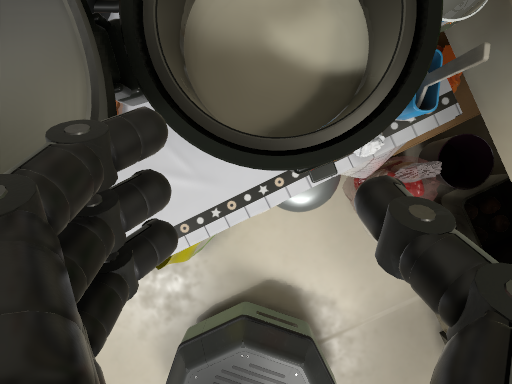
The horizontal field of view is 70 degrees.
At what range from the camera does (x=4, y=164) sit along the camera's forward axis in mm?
177

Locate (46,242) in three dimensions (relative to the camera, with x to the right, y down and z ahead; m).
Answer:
(-0.037, 0.009, 0.066)

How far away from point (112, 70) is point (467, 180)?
1.15 metres

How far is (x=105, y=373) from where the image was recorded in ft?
4.38

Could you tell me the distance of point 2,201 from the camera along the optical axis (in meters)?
0.07

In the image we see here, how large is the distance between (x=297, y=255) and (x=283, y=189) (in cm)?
78.0

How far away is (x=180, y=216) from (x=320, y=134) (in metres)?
0.28

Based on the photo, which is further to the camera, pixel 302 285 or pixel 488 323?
pixel 302 285

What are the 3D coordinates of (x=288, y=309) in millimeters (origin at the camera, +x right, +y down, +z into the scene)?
(115, 415, 1296)

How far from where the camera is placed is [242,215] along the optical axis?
21.44 inches

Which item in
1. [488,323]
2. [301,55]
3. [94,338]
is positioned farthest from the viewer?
[301,55]

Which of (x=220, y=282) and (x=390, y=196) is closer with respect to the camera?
(x=390, y=196)

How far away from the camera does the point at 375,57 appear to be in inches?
15.67

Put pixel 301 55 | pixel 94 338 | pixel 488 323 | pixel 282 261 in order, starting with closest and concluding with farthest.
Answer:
pixel 488 323, pixel 94 338, pixel 301 55, pixel 282 261

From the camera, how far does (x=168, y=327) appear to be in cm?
131.4

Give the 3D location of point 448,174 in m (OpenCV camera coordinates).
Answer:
(0.648, -0.059, 1.236)

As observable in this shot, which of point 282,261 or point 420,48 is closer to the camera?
point 420,48

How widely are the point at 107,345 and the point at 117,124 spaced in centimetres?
143.7

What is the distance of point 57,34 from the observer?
0.803ft

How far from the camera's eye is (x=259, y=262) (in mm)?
1285

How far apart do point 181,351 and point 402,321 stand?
0.76m

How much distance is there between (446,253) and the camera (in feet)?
0.32

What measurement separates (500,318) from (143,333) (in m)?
1.41
